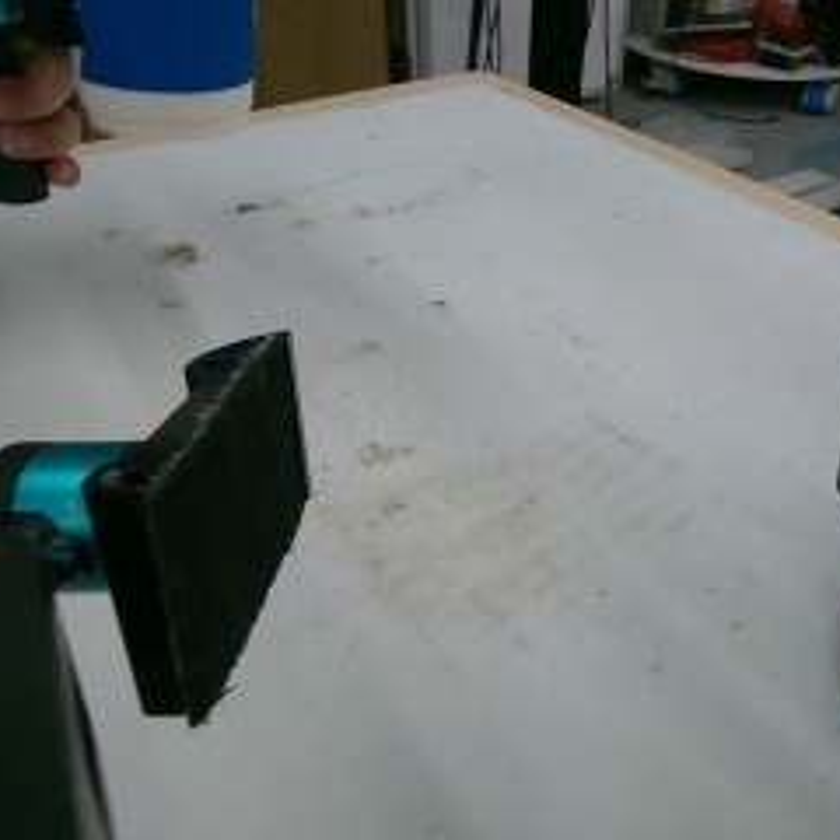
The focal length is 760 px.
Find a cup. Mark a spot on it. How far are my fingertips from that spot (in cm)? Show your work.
Where the fingertips would meet: at (574, 463), depth ≈ 11.2 cm
Cup: at (166, 61), depth ≈ 24.6 cm
Forward = object depth - fingertip depth = 24.6 - 11.2 = 13.4 cm
Right of the fingertips ≈ -12.2 cm
Down from the fingertips ≈ -12.3 cm
Straight-line distance = √(forward² + right² + down²) = √(13.4² + (-12.2)² + (-12.3)²) = 21.9 cm
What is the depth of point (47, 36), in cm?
24.2
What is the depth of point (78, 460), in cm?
8.0
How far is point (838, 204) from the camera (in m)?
1.728
